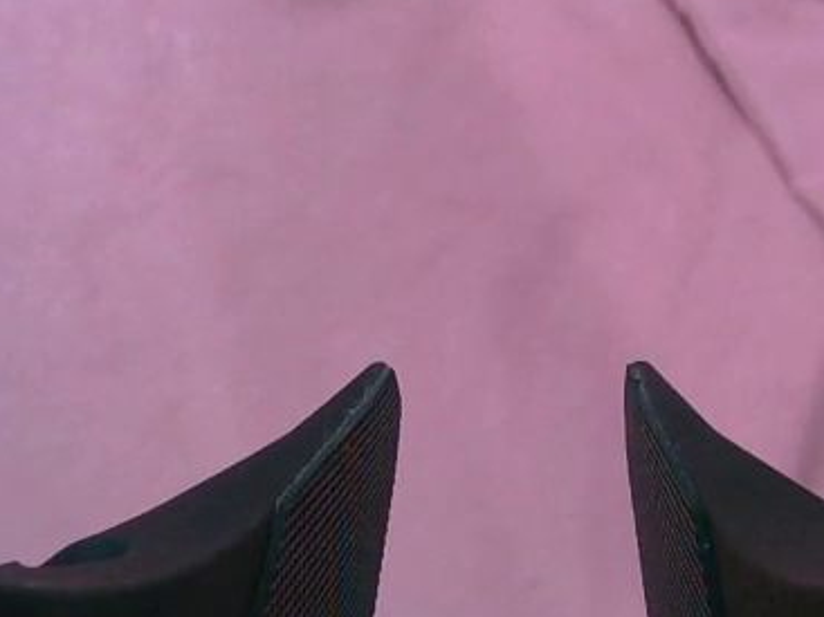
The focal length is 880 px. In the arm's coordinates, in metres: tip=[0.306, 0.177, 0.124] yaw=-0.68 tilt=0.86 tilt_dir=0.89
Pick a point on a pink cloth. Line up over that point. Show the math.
Pink cloth: pixel (504, 61)
Going straight down, the gripper lands at: (522, 330)
Offset right in the image ≈ -0.005 m
Offset up in the image ≈ 0.077 m
Image right, in the arm's axes = (cos(yaw), sin(yaw)) = (cos(-0.68), sin(-0.68)) = (0.778, -0.629)
Image up, in the arm's axes = (-sin(yaw), cos(yaw)) = (0.629, 0.778)
Move = offset right · image right + offset up · image up = -0.005 · (0.778, -0.629) + 0.077 · (0.629, 0.778) = (0.045, 0.063) m
Goal = tip + move = (0.306, 0.177) + (0.045, 0.063) = (0.351, 0.240) m
Distance to move = √(0.045² + 0.063²) = 0.077 m
Lined up before moving (within 0.02 m)? 0.077 ≥ 0.02, so no
